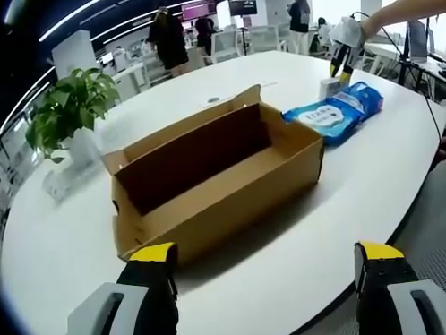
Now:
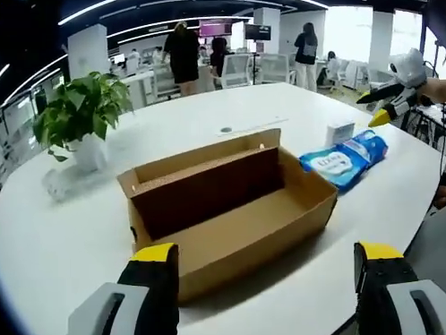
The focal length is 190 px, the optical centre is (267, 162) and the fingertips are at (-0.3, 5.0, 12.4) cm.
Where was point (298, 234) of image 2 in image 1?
[288, 187]
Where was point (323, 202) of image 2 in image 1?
[306, 149]
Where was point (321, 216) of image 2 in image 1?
[311, 168]
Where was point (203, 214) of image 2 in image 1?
[189, 181]
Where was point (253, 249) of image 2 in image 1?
[238, 203]
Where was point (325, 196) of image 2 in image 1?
[309, 143]
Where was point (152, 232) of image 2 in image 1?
[139, 206]
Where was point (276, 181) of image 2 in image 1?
[262, 140]
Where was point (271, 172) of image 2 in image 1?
[256, 131]
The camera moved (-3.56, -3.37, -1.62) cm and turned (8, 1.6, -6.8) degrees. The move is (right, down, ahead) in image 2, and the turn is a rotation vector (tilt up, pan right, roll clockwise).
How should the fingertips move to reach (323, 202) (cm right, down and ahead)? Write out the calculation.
In image 1: (306, 149)
Lens distortion: too large to triangulate
Estimated depth ~ 24.7 cm
Right of the camera ~ 7.6 cm
Down from the camera ~ 5.5 cm
Offset = (right, down, depth) - fingertips = (7.6, 5.5, 24.7) - (-0.3, 5.0, 12.4) = (7.9, 0.5, 12.3) cm
Between the fingers? no
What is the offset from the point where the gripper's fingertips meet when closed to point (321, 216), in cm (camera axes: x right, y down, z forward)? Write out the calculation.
In image 1: (311, 168)
Lens distortion: too large to triangulate
Estimated depth ~ 27.0 cm
Right of the camera ~ 8.2 cm
Down from the camera ~ 8.2 cm
Offset = (right, down, depth) - fingertips = (8.2, 8.2, 27.0) - (-0.3, 5.0, 12.4) = (8.5, 3.2, 14.6) cm
Between the fingers? no
